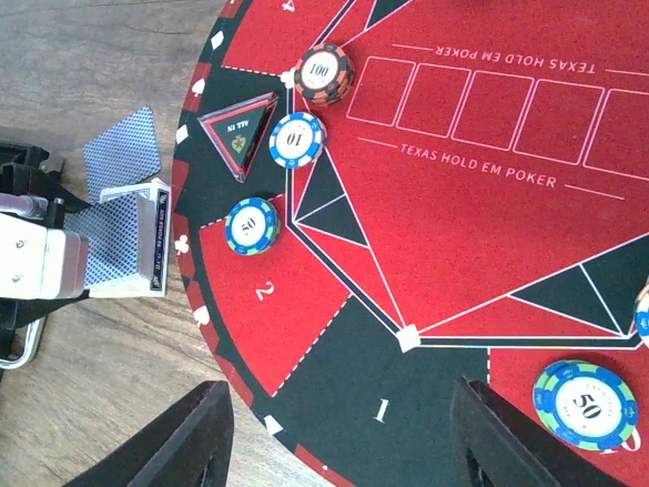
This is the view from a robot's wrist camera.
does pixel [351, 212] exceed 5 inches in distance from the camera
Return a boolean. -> True
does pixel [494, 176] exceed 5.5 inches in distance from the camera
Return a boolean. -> True
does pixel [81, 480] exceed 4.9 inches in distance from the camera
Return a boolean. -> False
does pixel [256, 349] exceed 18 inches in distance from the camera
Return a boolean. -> False
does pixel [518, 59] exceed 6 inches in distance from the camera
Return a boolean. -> True
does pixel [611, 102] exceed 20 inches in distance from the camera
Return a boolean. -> False
